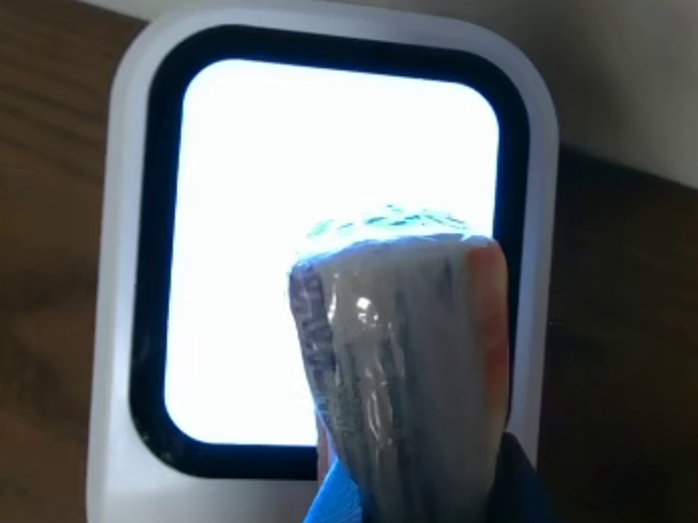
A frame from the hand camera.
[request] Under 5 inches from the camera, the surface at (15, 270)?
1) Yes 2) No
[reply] 2) No
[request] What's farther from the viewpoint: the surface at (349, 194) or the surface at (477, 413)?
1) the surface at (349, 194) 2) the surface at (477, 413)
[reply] 1) the surface at (349, 194)
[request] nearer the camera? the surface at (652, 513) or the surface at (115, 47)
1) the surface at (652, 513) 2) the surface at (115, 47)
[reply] 1) the surface at (652, 513)
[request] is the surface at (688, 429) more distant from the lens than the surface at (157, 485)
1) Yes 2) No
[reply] 1) Yes
